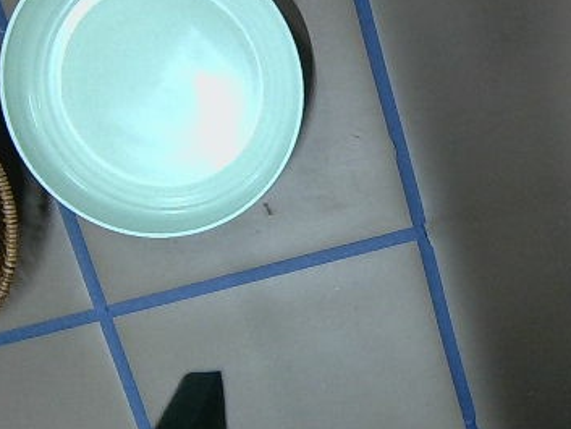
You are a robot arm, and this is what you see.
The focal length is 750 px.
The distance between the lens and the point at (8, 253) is 51.4 cm.
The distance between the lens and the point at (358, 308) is 54.1 cm.
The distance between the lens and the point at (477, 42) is 48.3 cm.
